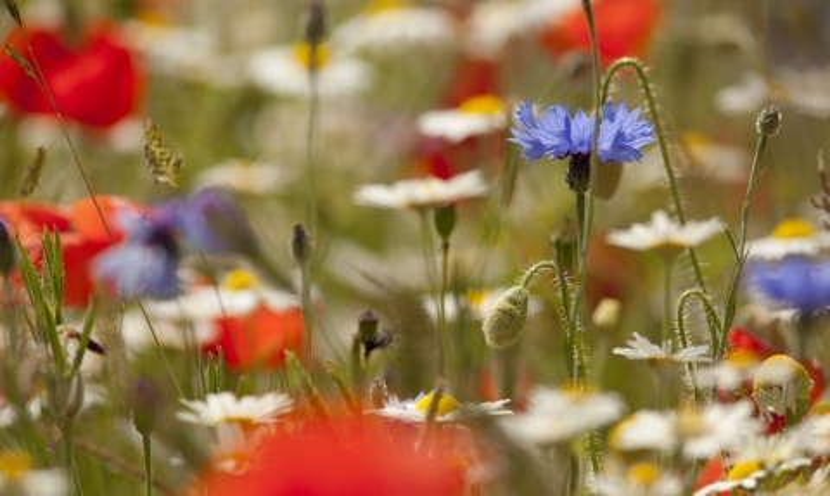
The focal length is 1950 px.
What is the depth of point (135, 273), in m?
0.56
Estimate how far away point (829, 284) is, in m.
0.61
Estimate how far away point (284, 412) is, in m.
0.56
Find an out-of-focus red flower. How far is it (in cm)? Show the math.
Position in the image: (258, 337)
Opposite edges: (203, 349), (301, 329)
Apparent size = √((301 − 203)² + (349 − 329)²) = 100 px
Actual size ≈ 4.1 cm
Distance from the camera = focal length × actual size ÷ apparent size = 1950 × 4.1 ÷ 100 = 79.9 cm
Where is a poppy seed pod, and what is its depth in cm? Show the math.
Position in the image: (507, 318)
Opposite edges: (491, 346), (523, 287)
Apparent size = √((523 − 491)² + (346 − 287)²) = 67 px
Actual size ≈ 2.0 cm
Distance from the camera = focal length × actual size ÷ apparent size = 1950 × 2.0 ÷ 67 = 58.2 cm
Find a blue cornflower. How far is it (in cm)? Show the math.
Position in the image: (580, 137)
Opposite edges: (509, 139), (652, 139)
Apparent size = 652 − 509 = 143 px
Actual size ≈ 4.2 cm
Distance from the camera = focal length × actual size ÷ apparent size = 1950 × 4.2 ÷ 143 = 57.3 cm
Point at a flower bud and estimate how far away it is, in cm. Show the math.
Position in the image: (780, 386)
Opposite edges: (772, 420), (789, 358)
Apparent size = √((789 − 772)² + (420 − 358)²) = 64 px
Actual size ≈ 1.9 cm
Distance from the camera = focal length × actual size ÷ apparent size = 1950 × 1.9 ÷ 64 = 57.9 cm
